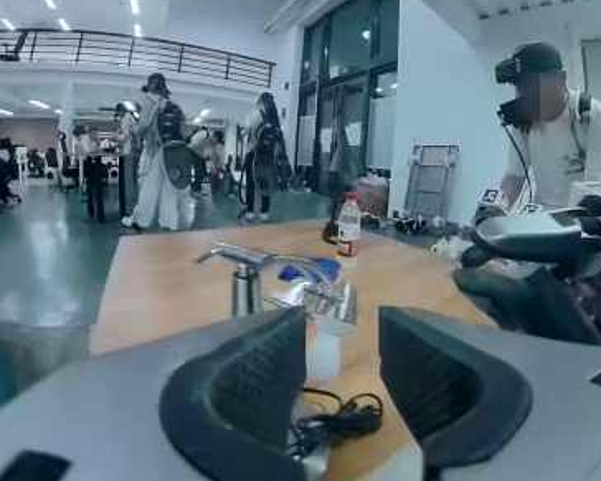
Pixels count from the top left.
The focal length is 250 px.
Find the distance between the spot at pixel (307, 180) and the camera. Give it in centimeters. 539
How far off is the spot at pixel (479, 32) from whoever took this picture in centimeters? 170
how far behind the spot at pixel (383, 202), depth-wise, is the spot at pixel (306, 81) in centimeters? 165
Depth check: which is nearer the camera, the spot at pixel (420, 147) or the spot at pixel (506, 161)? spot at pixel (506, 161)
What's the distance to the spot at pixel (435, 235) from the camera position in centimeters? 261
